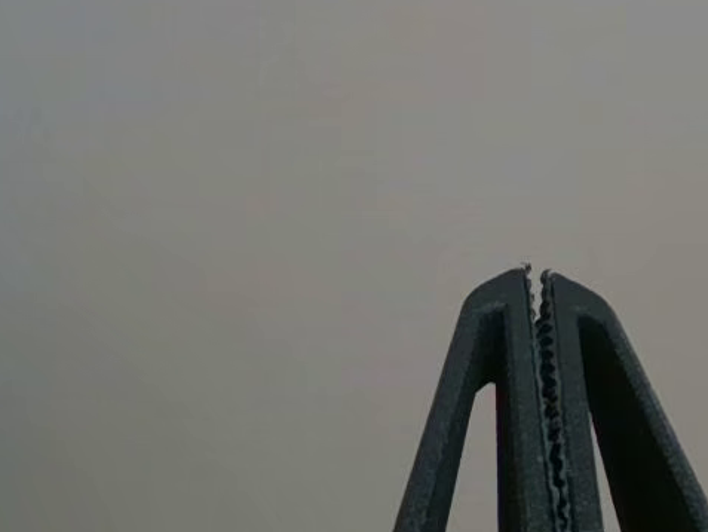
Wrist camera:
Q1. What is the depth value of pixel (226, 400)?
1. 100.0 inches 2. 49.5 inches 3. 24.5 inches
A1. 3

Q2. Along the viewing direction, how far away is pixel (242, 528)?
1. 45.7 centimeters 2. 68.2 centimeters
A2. 2

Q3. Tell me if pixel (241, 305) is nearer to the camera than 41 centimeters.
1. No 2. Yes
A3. 1

